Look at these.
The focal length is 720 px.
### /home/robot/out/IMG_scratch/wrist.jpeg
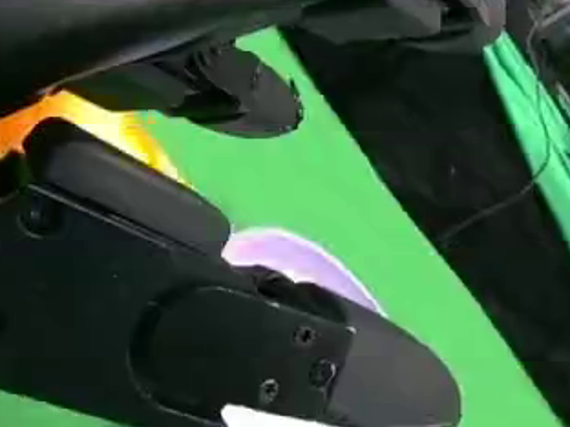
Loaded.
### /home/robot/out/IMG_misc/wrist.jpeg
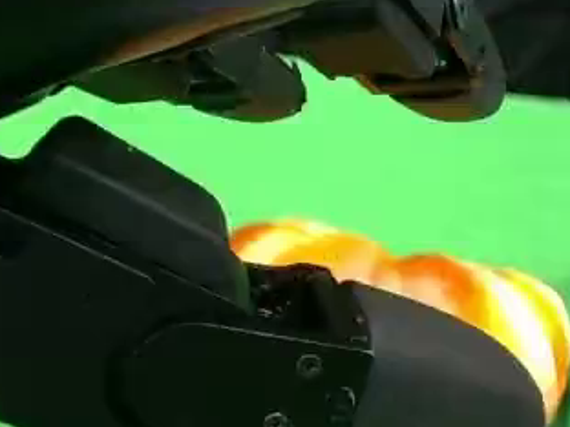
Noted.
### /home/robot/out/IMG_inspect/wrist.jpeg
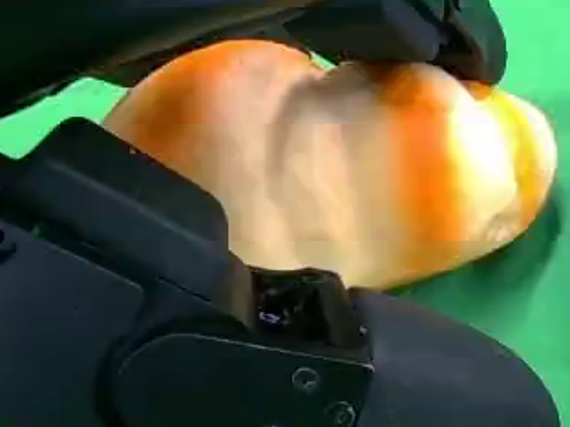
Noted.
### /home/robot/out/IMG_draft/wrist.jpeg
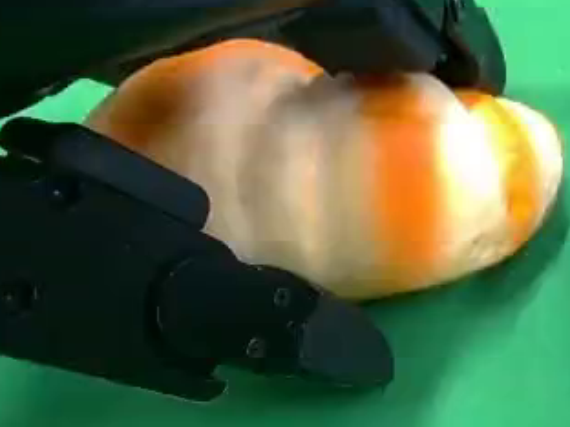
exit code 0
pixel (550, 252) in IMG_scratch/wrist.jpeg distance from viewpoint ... 89.8 cm
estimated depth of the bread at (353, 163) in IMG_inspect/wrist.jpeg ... 13.2 cm
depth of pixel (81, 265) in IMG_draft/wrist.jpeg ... 8.9 cm
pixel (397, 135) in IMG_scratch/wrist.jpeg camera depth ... 88.5 cm
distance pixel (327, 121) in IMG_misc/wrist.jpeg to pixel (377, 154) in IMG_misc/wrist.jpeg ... 5.6 cm
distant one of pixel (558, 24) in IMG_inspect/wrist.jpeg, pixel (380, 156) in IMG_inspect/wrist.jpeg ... pixel (558, 24) in IMG_inspect/wrist.jpeg
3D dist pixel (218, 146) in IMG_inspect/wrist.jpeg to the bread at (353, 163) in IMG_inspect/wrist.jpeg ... 2.4 cm
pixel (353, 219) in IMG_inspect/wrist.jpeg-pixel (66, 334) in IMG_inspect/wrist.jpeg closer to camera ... pixel (66, 334) in IMG_inspect/wrist.jpeg
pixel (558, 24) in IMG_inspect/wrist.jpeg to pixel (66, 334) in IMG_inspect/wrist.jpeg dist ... 23.2 cm
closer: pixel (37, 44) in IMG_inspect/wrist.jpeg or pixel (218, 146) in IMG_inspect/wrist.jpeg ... pixel (37, 44) in IMG_inspect/wrist.jpeg
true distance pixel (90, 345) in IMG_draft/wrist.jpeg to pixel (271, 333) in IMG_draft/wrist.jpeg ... 2.7 cm
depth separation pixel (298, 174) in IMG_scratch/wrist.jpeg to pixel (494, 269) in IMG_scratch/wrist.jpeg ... 48.4 cm
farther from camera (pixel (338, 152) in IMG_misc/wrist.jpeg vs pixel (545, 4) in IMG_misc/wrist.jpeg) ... pixel (545, 4) in IMG_misc/wrist.jpeg
